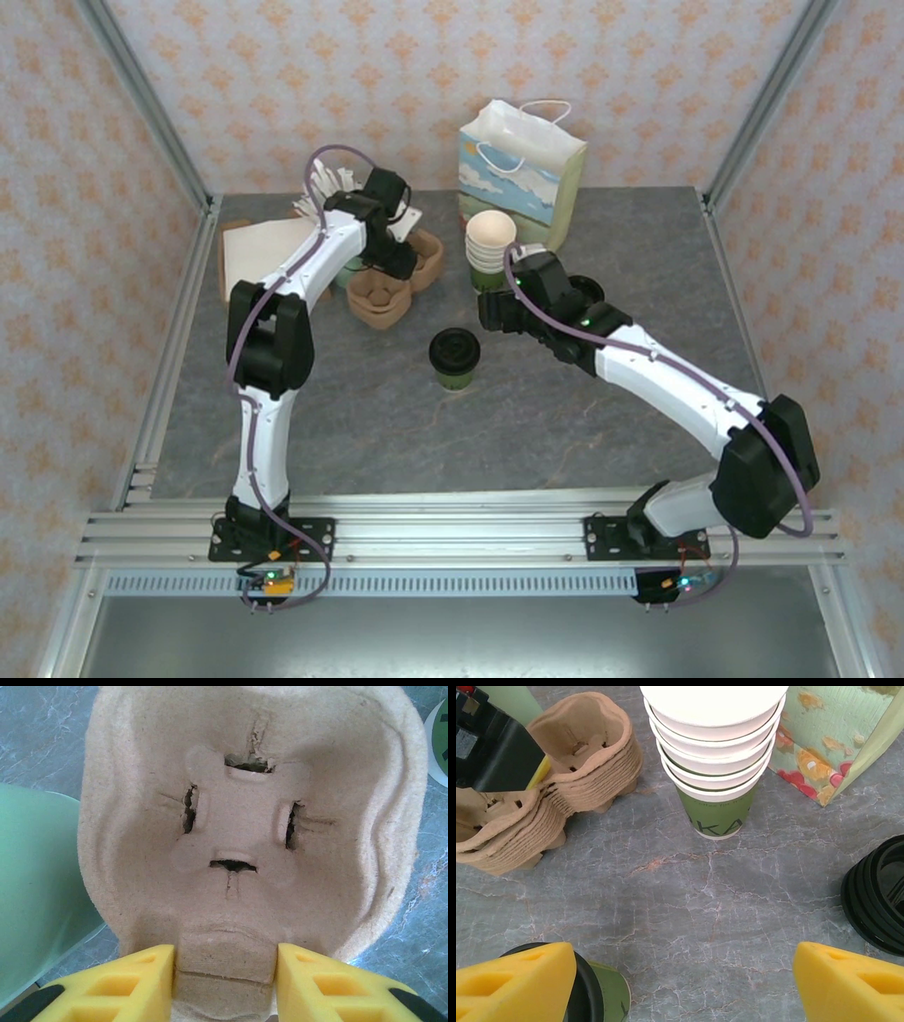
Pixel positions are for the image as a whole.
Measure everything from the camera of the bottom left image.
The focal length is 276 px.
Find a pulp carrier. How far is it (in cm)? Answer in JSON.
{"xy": [336, 791], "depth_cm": 10.3}
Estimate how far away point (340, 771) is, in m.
0.103
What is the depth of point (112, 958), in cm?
18.5
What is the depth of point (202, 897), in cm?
10.2
